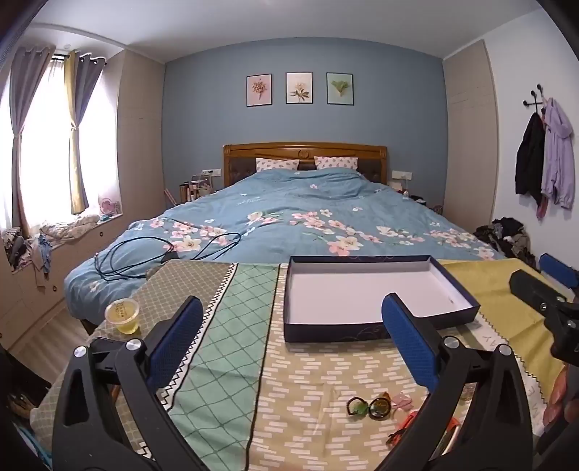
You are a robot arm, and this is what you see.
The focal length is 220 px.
what is distance of pixel (365, 296) to the camera
Round it. -> 34cm from the camera.
Less than 20cm between the lens and pixel (304, 297)? -> No.
I'm trying to tell which is farther from the camera, pixel (299, 221) or pixel (308, 234). -> Pixel (299, 221) is further.
I need to know if pixel (471, 229) is closer than 74cm to the camera. -> No.
